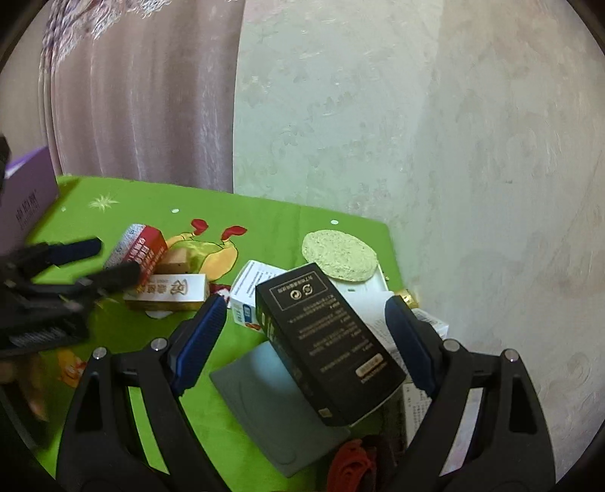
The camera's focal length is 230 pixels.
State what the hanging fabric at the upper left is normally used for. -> It is a curtain, normally used to cover a window or doorway for privacy or to block light.
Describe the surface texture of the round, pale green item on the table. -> It looks porous and speckled, with small darker spots all over.
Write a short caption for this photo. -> Robot gripper over a cluttered green table
Please report the distance between the lens and the spot at column 483, row 315. -> 10.4 cm.
Is the round green sponge near column 340, row 257 located more distant from the camera compared to the point near column 248, row 293? -> Yes.
